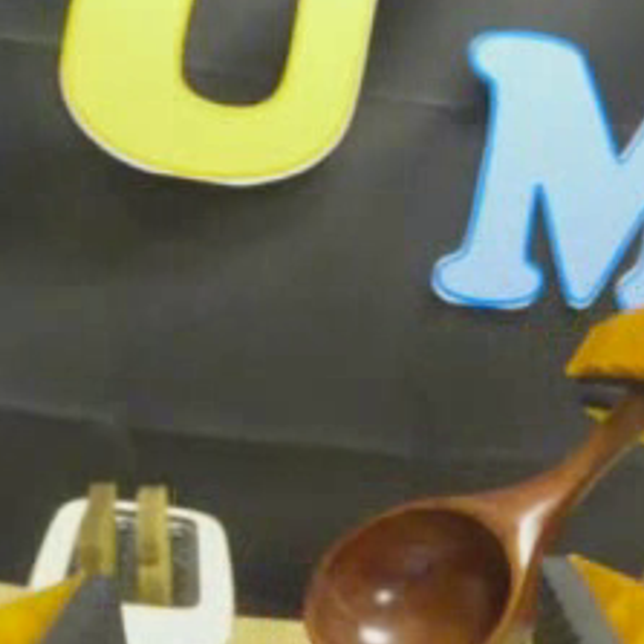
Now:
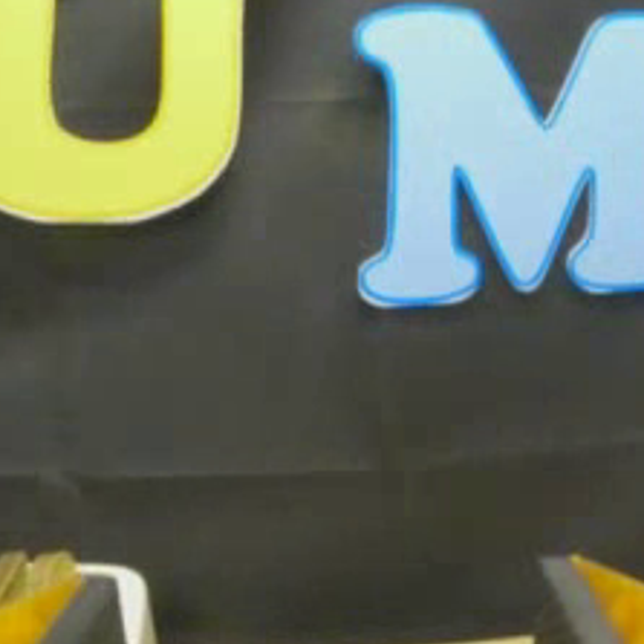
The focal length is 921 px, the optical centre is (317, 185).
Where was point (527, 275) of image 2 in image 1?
[581, 294]
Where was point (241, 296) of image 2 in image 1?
[321, 272]
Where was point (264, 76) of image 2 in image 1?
[379, 72]
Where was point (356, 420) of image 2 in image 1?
[404, 403]
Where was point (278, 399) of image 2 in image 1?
[337, 375]
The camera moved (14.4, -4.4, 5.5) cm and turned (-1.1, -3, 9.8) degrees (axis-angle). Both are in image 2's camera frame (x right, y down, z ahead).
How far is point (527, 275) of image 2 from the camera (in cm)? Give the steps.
In image 1: (581, 294)
Lens distortion: too large to triangulate
Depth by eye ≈ 90.1 cm
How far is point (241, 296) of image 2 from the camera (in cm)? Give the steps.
In image 1: (321, 272)
Lens distortion: too large to triangulate
Depth by eye ≈ 88.7 cm
